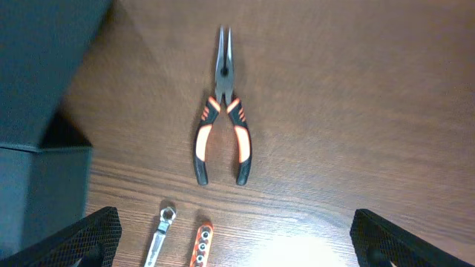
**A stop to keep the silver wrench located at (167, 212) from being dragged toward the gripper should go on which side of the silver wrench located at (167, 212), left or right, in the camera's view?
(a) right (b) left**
a

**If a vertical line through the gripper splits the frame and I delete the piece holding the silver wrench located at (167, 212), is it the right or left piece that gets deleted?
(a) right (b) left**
b

